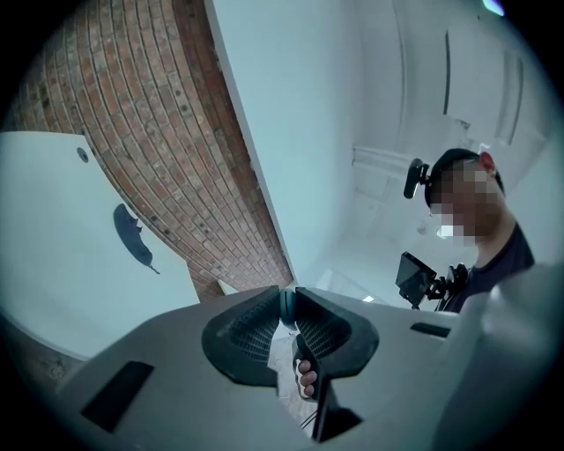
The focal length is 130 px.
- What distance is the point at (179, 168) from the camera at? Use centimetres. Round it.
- 52 centimetres
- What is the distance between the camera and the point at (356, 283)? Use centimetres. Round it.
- 205 centimetres
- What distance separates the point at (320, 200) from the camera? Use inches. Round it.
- 54 inches
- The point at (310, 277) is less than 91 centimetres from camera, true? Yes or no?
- No
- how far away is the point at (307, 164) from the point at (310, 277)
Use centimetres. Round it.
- 191 centimetres
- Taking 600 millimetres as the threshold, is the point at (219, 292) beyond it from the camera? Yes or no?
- Yes
